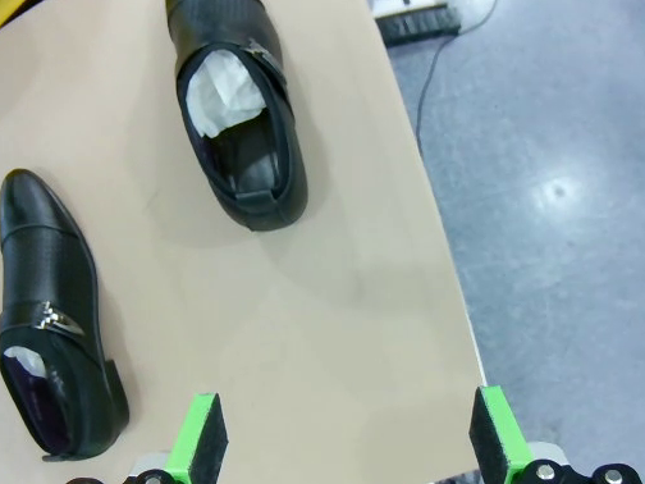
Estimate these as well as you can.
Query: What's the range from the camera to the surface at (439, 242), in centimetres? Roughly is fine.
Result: 38
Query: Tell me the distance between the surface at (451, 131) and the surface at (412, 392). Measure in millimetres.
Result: 1023
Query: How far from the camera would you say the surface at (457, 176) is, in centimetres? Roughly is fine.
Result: 126
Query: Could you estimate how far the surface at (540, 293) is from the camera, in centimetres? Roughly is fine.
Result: 124
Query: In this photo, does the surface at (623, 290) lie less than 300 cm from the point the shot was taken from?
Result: Yes
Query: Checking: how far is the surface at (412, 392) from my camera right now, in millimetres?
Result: 387
